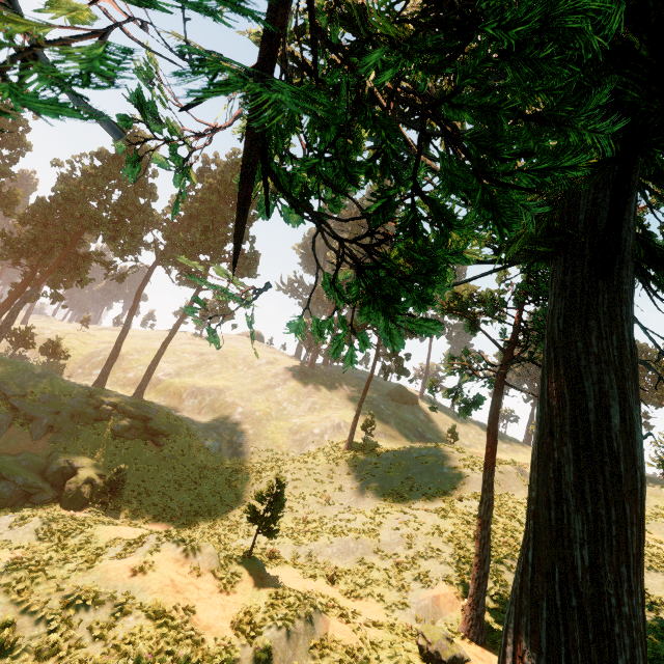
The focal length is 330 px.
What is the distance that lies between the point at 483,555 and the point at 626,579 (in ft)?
35.1

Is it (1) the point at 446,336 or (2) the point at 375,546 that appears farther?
(1) the point at 446,336

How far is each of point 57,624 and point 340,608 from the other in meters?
9.60

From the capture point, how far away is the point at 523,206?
1.79 metres

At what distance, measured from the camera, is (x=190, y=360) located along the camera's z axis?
55750mm

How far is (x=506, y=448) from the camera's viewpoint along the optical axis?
58.3 m

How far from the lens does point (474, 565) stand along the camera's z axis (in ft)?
43.4

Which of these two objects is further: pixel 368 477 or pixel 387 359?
pixel 387 359

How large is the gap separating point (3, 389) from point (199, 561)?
2693cm

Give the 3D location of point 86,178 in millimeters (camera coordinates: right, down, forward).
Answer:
(-27553, -17184, 37281)

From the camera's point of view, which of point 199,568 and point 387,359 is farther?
point 387,359

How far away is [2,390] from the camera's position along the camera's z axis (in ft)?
90.5

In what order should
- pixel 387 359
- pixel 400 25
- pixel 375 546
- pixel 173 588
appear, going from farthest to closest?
pixel 387 359, pixel 375 546, pixel 173 588, pixel 400 25

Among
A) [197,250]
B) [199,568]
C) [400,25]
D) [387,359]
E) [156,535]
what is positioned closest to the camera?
[400,25]

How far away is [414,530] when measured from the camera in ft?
64.8

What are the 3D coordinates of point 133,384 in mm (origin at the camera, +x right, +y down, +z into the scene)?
(-27210, 7176, 45469)

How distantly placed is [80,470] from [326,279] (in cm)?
3140

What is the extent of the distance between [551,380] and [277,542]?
19765mm

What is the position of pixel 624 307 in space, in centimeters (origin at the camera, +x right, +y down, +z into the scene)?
(470, -39, 535)

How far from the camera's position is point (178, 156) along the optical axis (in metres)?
3.44

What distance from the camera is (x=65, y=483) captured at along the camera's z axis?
2400 centimetres

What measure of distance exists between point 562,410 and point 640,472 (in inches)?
46.5

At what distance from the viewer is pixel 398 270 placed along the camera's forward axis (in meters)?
2.61
